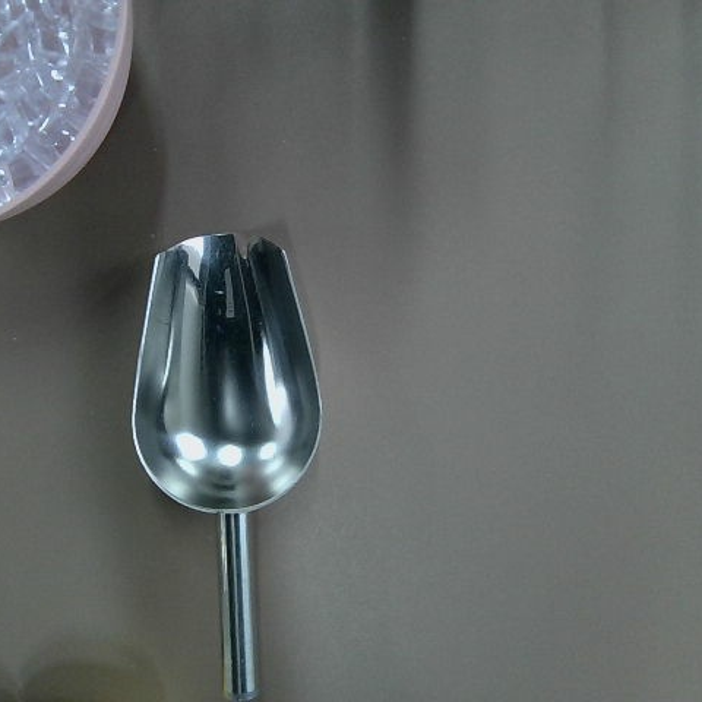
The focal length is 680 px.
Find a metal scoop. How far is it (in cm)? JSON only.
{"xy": [225, 394], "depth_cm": 35.2}
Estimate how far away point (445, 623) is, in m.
0.390
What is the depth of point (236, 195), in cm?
37.4
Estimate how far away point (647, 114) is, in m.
0.360
